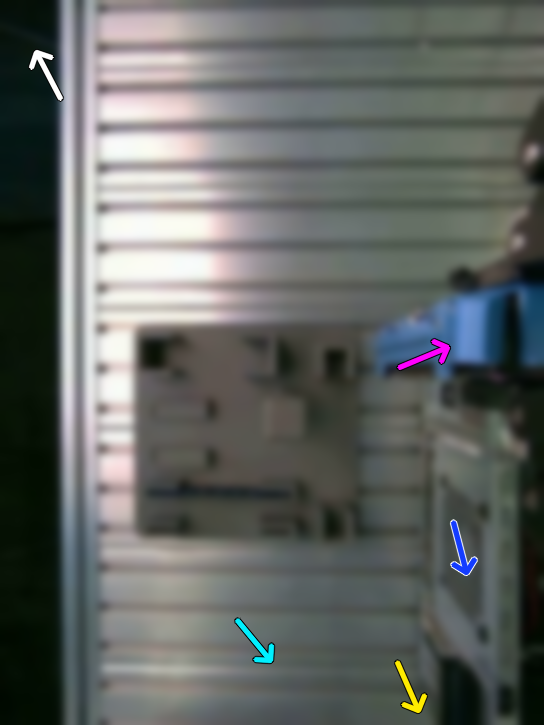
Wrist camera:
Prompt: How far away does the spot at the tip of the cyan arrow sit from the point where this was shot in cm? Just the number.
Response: 47.0

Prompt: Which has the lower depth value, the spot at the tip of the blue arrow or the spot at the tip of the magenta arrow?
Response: spot at the tip of the magenta arrow

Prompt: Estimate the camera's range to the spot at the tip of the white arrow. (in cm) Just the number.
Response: 131.7

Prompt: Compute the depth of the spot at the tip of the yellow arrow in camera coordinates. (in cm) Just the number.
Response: 46.3

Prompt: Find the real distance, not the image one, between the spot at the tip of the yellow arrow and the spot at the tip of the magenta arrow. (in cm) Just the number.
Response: 47.9

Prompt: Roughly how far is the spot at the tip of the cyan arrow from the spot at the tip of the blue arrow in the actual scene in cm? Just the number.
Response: 23.9

